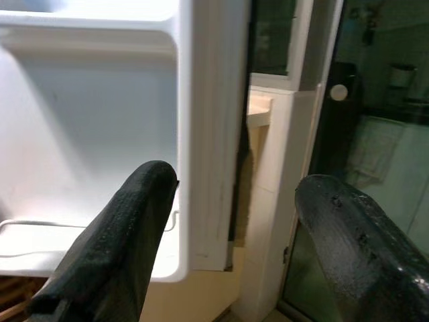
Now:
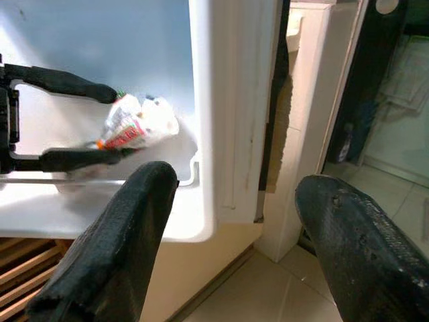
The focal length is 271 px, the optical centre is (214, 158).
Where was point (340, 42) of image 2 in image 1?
[306, 119]
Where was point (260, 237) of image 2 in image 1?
[237, 301]
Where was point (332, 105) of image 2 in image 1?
[302, 172]
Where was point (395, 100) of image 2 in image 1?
[360, 169]
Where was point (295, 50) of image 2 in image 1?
[267, 124]
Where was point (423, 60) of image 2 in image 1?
[379, 137]
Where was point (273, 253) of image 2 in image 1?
[250, 319]
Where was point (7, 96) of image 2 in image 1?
moved
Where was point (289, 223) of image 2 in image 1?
[266, 285]
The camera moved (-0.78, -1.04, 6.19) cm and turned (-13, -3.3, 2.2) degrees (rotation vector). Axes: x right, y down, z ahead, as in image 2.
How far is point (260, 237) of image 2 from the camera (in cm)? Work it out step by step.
Match in image 1: (237, 301)
Lens distortion: small
Corrected for the turn = (237, 301) rotated by (13, 3.3, -2.2) degrees = (254, 229)
Shift in y = 229 - 237 = -8 px, too small to triangulate
Estimated depth ≈ 92.6 cm
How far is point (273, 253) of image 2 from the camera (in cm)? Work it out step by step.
Match in image 1: (250, 319)
Lens distortion: small
Corrected for the turn = (250, 319) rotated by (13, 3.3, -2.2) degrees = (266, 244)
Shift in y = 244 - 253 = -9 px, too small to triangulate
Estimated depth ≈ 91.8 cm
